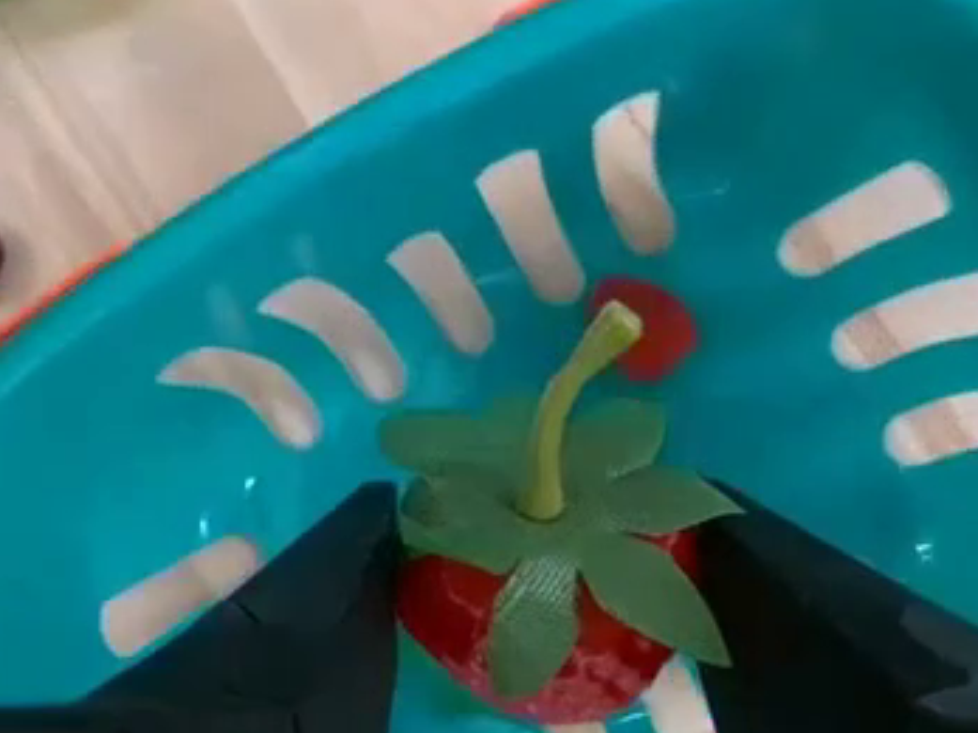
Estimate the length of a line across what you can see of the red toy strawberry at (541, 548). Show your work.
Physical size ≈ 3.4 cm
Endpoints: (402, 622), (686, 473)
Size in pixels = sqrt((686 - 402)^2 + (622 - 473)^2) = 321 px
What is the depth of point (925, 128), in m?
0.170
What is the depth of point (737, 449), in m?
0.232
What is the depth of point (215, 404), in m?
0.224
